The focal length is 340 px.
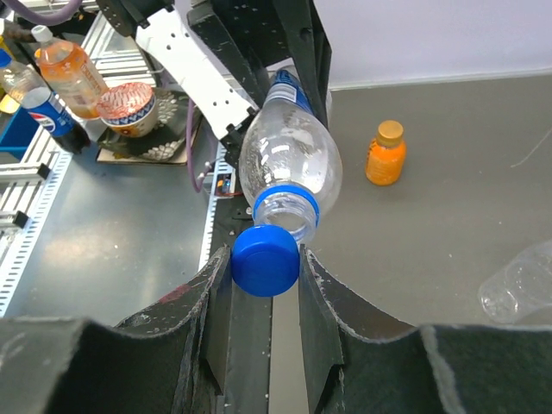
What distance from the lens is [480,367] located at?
3.3 centimetres

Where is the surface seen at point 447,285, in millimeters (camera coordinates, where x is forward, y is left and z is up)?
(518, -264, -117)

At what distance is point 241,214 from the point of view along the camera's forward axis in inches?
24.30

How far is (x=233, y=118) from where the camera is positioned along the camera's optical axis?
523mm

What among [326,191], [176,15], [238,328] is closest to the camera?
[238,328]

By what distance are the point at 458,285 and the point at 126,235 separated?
575 millimetres

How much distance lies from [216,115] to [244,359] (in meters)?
0.52

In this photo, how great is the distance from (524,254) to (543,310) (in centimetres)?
16.1

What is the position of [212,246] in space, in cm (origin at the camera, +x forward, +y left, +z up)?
(59.5, 11.1, -6.4)

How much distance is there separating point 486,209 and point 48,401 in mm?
663

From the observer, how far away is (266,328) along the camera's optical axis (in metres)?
0.07

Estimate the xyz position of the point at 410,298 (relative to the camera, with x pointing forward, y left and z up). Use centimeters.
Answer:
(51.5, -20.6, -13.6)

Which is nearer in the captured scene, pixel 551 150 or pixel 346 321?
pixel 346 321

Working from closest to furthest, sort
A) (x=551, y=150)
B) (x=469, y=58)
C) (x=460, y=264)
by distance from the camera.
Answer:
(x=460, y=264), (x=551, y=150), (x=469, y=58)

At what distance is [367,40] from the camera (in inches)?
29.20

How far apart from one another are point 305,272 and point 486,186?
0.60 metres

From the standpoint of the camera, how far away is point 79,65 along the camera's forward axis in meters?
0.71

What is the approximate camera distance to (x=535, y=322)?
1.563ft

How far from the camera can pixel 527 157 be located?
615 millimetres

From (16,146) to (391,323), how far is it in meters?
1.63

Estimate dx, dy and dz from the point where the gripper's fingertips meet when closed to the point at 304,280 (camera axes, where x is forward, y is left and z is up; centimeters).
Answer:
(-3.4, -1.4, -0.4)

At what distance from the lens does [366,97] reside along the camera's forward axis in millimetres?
740

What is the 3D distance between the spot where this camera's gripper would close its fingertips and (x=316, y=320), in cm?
7.5

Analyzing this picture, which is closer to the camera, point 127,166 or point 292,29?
point 292,29

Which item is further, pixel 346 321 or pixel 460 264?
pixel 460 264

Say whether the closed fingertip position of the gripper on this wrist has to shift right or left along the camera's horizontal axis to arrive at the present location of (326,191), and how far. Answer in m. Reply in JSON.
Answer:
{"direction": "right", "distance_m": 0.029}

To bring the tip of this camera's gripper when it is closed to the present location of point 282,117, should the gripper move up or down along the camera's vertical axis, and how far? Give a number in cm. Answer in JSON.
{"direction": "up", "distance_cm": 7.1}
